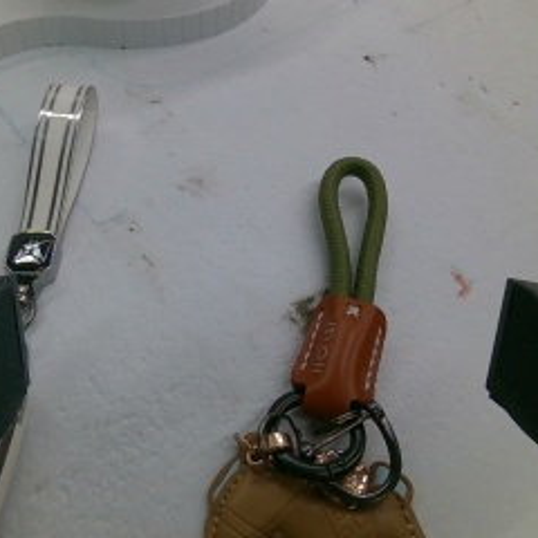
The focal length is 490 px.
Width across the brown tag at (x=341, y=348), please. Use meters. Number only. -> 0.023
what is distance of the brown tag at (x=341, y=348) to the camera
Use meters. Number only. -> 0.145
